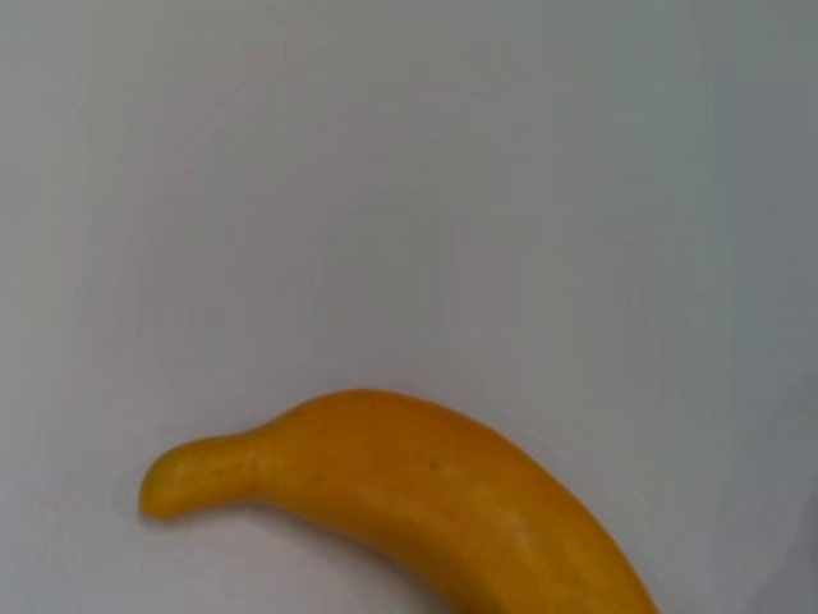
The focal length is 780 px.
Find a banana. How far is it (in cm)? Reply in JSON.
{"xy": [390, 470], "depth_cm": 17.5}
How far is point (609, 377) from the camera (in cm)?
22.9
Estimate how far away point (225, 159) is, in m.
0.236
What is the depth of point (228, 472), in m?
0.176
